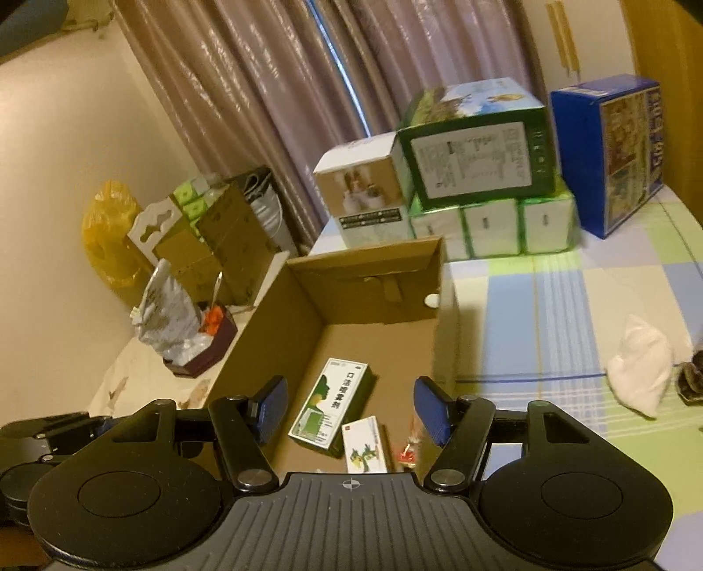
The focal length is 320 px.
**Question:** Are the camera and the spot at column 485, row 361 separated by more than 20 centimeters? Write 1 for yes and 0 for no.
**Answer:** 1

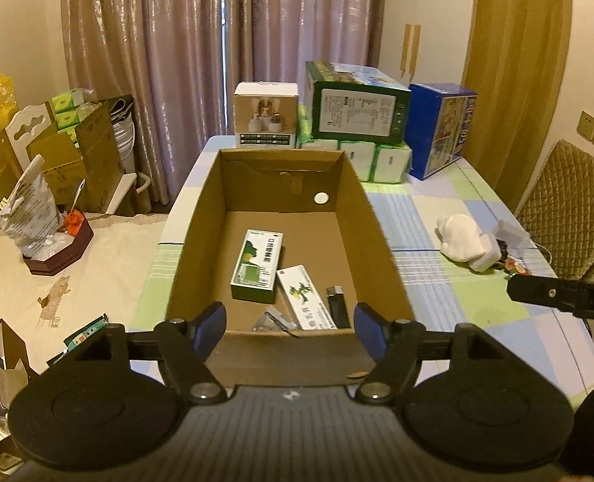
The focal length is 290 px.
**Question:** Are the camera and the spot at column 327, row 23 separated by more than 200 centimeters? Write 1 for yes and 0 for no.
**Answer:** 0

